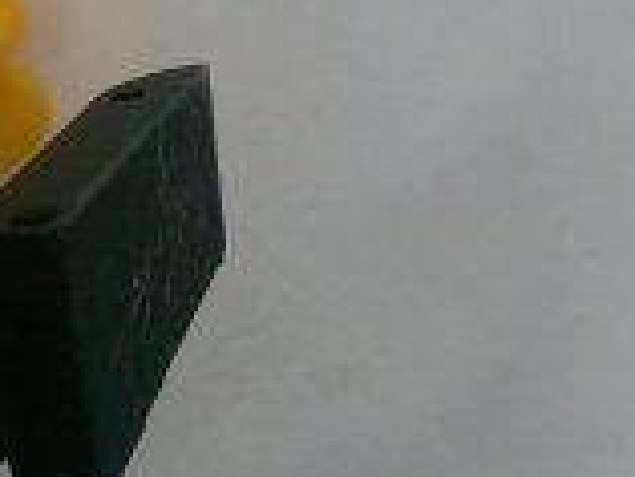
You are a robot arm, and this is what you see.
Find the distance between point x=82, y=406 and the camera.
8.3cm
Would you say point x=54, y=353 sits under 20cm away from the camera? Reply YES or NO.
YES
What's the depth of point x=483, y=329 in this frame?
18.6cm
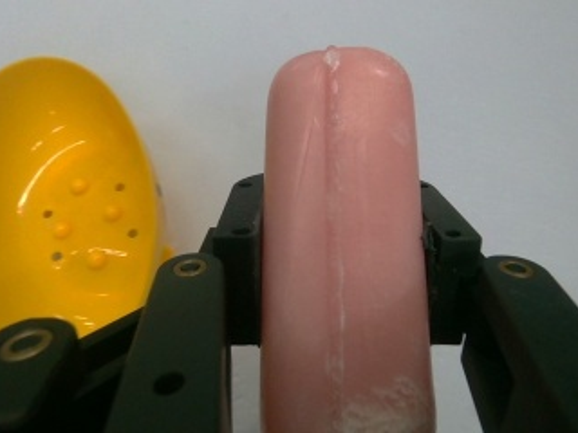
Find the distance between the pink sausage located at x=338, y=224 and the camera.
7.6cm
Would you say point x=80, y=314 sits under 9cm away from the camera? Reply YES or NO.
NO
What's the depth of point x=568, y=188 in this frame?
21.5cm
